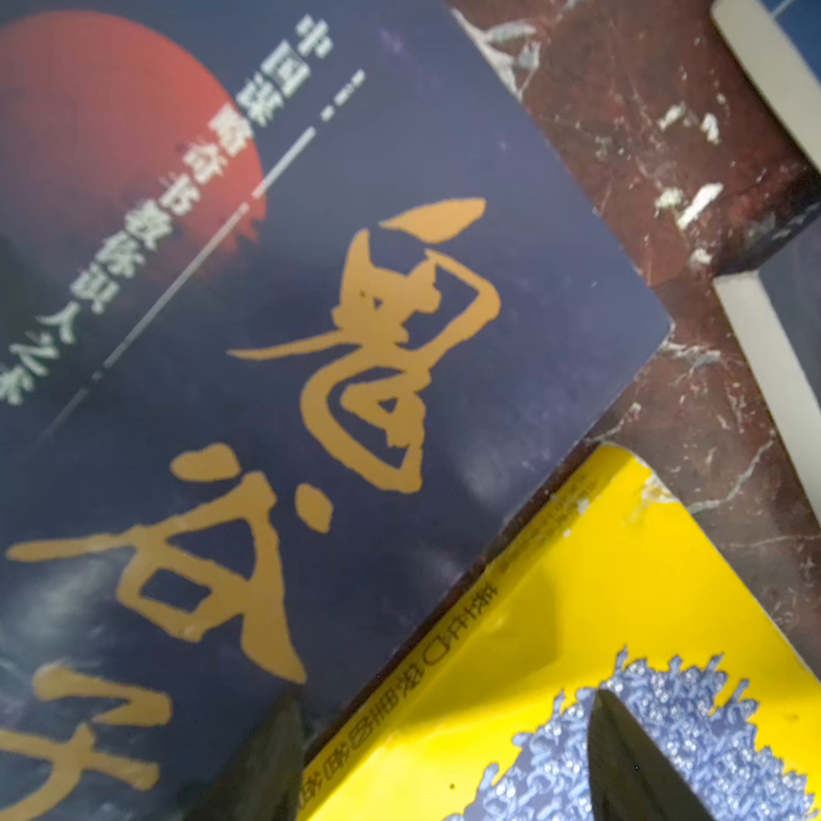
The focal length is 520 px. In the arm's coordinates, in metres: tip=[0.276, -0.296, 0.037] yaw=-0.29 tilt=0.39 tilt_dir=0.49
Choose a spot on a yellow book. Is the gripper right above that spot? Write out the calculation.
Yellow book: pixel (546, 600)
Going straight down, the gripper lands at: (431, 678)
Offset right in the picture ~ 0.023 m
Offset up in the picture ~ 0.013 m
Picture right, in the arm's axes = (cos(yaw), sin(yaw)) = (cos(-0.29), sin(-0.29)) = (0.958, -0.286)
Picture up, in the arm's axes = (-sin(yaw), cos(yaw)) = (0.286, 0.958)
Move = offset right * picture right + offset up * picture up = 0.023 * (0.958, -0.286) + 0.013 * (0.286, 0.958) = (0.026, 0.006) m
Target = tip + move = (0.276, -0.296) + (0.026, 0.006) = (0.302, -0.290) m
Distance to move = sqrt(0.026**2 + 0.006**2) = 0.027 m
Lined up (within 0.02 m)? 0.027 >= 0.02, so no
